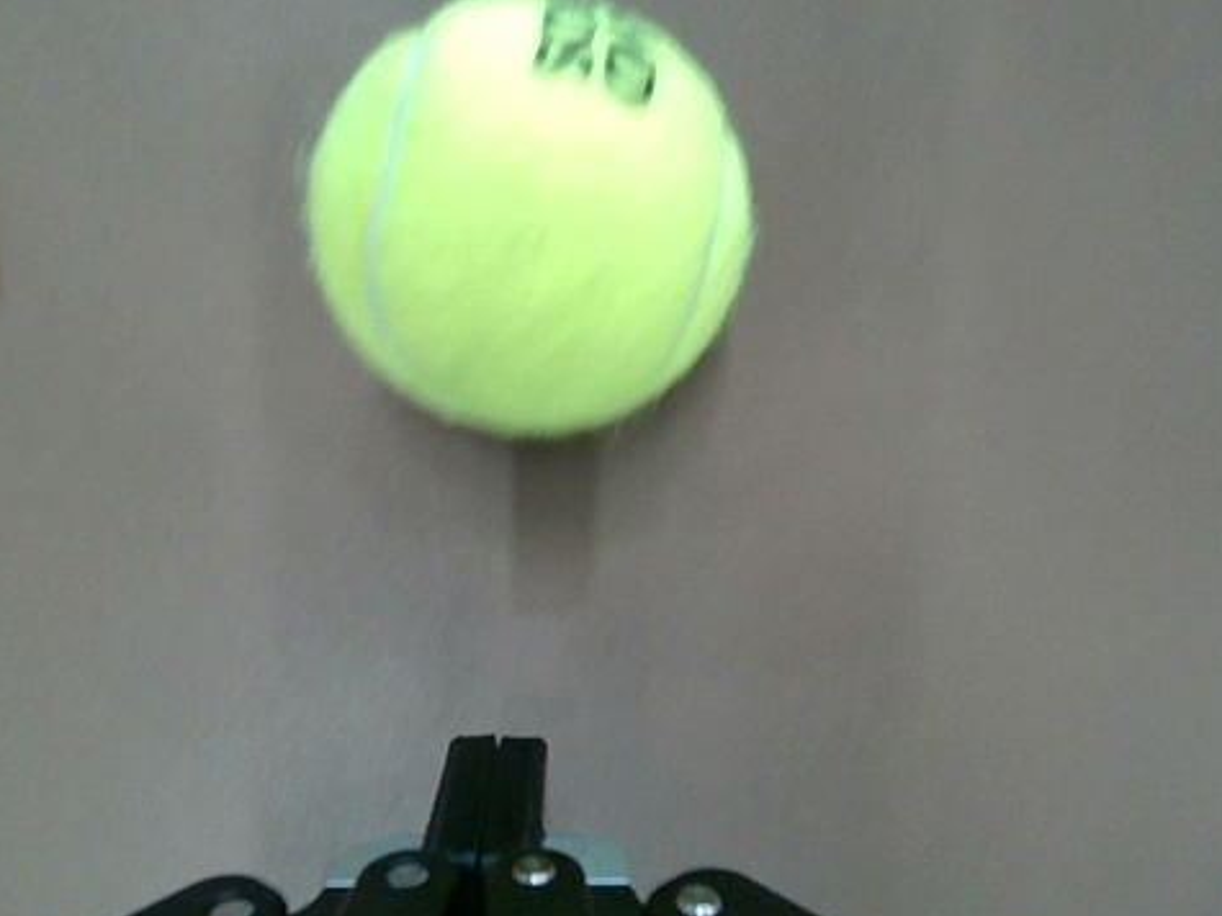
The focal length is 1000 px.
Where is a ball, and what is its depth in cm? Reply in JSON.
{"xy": [533, 209], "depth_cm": 13.5}
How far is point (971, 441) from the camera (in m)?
0.20
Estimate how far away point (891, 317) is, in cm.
19.7
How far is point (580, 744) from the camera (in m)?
0.21
